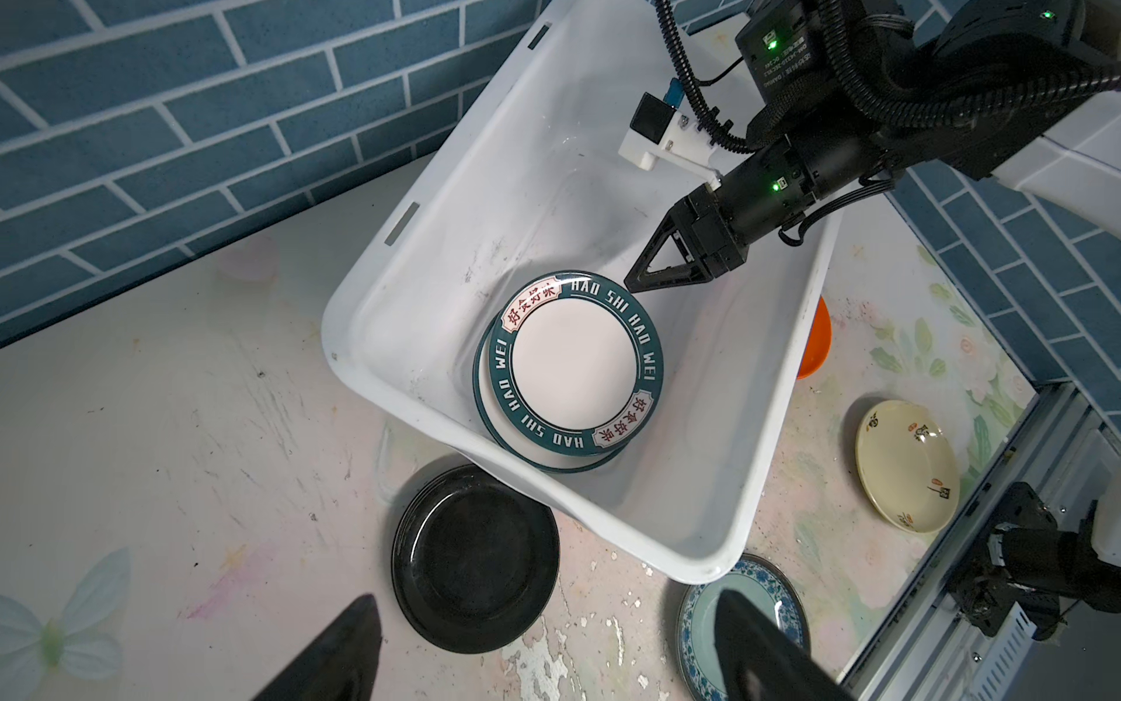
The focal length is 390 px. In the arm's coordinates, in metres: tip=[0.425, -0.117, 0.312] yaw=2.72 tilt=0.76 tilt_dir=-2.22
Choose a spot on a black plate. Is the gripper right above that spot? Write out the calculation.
Black plate: pixel (476, 544)
Going straight down, the gripper lands at: (478, 529)
Offset right in the picture ≈ 0.000 m
Offset up in the picture ≈ -0.012 m
Picture right, in the arm's axes = (cos(yaw), sin(yaw)) = (cos(2.72), sin(2.72)) = (-0.912, 0.409)
Picture up, in the arm's axes = (-sin(yaw), cos(yaw)) = (-0.409, -0.912)
Move = offset right * picture right + offset up * picture up = 0.000 * (-0.912, 0.409) + (-0.012) * (-0.409, -0.912) = (0.005, 0.011) m
Goal = tip + move = (0.425, -0.117) + (0.005, 0.011) = (0.430, -0.106) m
Distance to move = sqrt(0.005^2 + 0.011^2) = 0.012 m
Lined up (within 0.02 m)? 0.012 < 0.02, so yes
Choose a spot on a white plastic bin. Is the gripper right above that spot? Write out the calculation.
White plastic bin: pixel (527, 200)
Going straight down, the gripper lands at: (478, 529)
Offset right in the picture ≈ 0.043 m
Offset up in the picture ≈ 0.329 m
Picture right, in the arm's axes = (cos(yaw), sin(yaw)) = (cos(2.72), sin(2.72)) = (-0.912, 0.409)
Picture up, in the arm's axes = (-sin(yaw), cos(yaw)) = (-0.409, -0.912)
Move = offset right * picture right + offset up * picture up = 0.043 * (-0.912, 0.409) + 0.329 * (-0.409, -0.912) = (-0.174, -0.282) m
Goal = tip + move = (0.425, -0.117) + (-0.174, -0.282) = (0.251, -0.399) m
Distance to move = sqrt((-0.174)^2 + (-0.282)^2) = 0.331 m
Lined up (within 0.02 m)? 0.331 >= 0.02, so no
